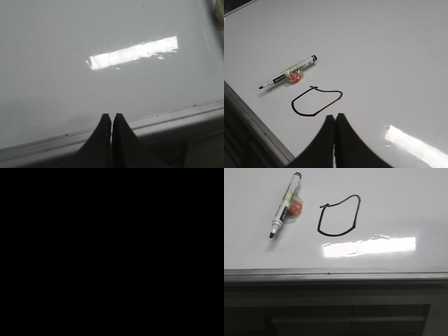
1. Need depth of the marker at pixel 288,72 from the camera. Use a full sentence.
Looking through the camera, the marker at pixel 288,72 is about 372 millimetres away.
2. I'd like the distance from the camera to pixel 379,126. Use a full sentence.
The distance from the camera to pixel 379,126 is 294 millimetres.
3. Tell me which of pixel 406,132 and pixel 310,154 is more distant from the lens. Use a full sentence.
From the camera's viewpoint, the farther of pixel 406,132 and pixel 310,154 is pixel 406,132.
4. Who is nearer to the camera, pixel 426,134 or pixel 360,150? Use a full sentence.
Of pixel 426,134 and pixel 360,150, the one in front from the camera's view is pixel 360,150.
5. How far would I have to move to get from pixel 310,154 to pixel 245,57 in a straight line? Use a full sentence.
The vector from pixel 310,154 to pixel 245,57 has a length of 466 millimetres.
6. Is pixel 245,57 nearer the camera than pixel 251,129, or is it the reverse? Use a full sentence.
Comparing pixel 245,57 and pixel 251,129, the smaller distance from the camera belongs to pixel 251,129.
